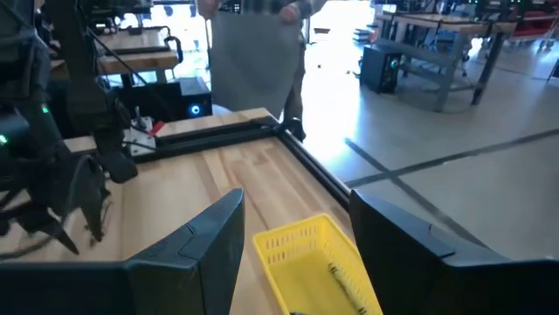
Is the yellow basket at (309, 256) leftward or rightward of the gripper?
right

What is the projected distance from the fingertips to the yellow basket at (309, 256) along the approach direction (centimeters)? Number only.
22.6

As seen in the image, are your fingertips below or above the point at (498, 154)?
below

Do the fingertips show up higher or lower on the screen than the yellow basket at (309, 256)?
higher

